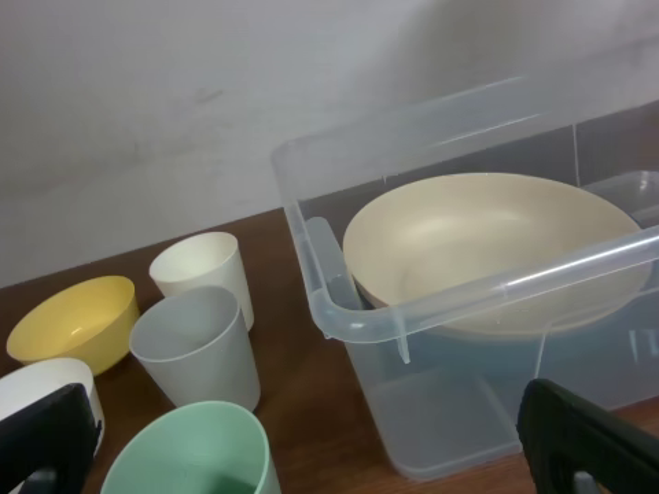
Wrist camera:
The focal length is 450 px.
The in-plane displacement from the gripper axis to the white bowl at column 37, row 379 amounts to 0.221 metres to the left and 0.180 metres down.
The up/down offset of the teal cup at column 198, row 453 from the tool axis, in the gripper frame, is 0.128 metres down.
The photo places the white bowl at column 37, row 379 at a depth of 0.357 metres.
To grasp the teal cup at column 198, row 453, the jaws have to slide left.
